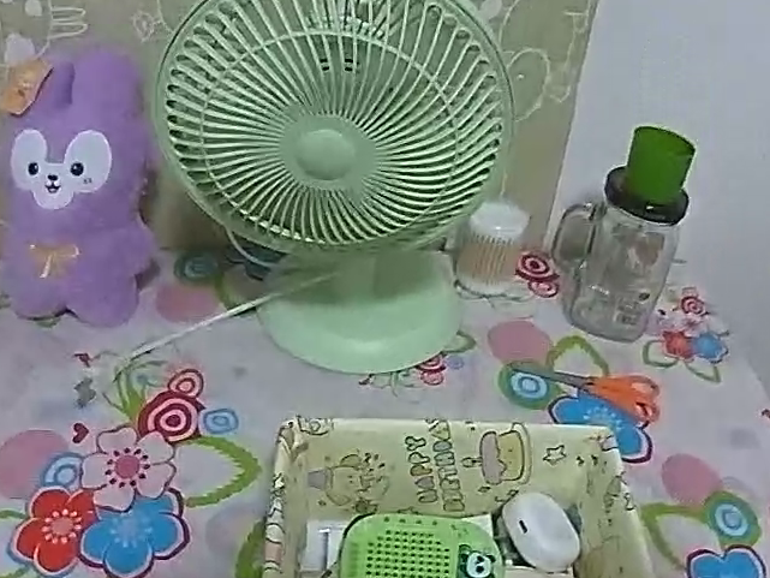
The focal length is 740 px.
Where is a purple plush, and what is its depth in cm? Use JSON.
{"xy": [77, 153], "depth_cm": 53.5}
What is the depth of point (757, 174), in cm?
70.2
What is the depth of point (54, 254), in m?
0.558
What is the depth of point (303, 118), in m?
0.394
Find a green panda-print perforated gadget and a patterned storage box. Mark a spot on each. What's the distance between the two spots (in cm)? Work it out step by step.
Green panda-print perforated gadget: pixel (411, 571), depth ≈ 40.1 cm
Patterned storage box: pixel (345, 468), depth ≈ 43.4 cm
Difference across the image ≈ 6.6 cm
Depth difference = 43.4 - 40.1 = 3.3 cm
Straight-line distance = sqrt(difference across the image^2 + depth difference^2) = sqrt(6.6^2 + 3.3^2) = 7.4 cm
